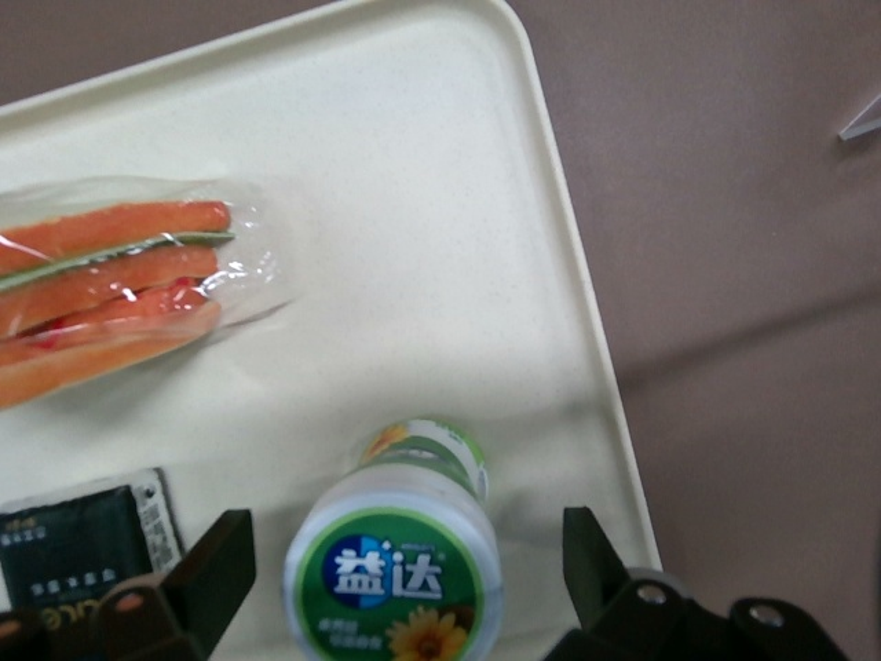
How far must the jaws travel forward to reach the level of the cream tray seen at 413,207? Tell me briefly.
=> 2.4 inches in the pointing direction.
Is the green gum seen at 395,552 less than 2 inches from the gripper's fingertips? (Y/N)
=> Y.
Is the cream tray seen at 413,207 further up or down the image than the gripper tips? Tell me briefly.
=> In the image, the cream tray seen at 413,207 appears further up.
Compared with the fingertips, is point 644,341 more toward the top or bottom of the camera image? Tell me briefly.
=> Point 644,341 is closer to the top edge than the fingertips.
